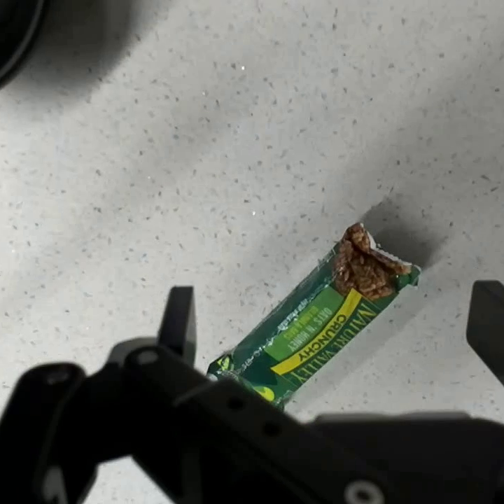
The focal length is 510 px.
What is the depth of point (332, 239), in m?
0.282
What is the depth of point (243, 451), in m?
0.082
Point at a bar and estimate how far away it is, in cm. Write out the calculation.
Pixel: (312, 329)
Opposite edges: (288, 295), (342, 349)
Apparent size = √((342 - 288)² + (349 - 295)²) = 76 px
True size ≈ 4.0 cm
Distance = focal length · true size / apparent size = 510 · 4.0 / 76 = 26.8 cm
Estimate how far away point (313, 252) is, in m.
0.284
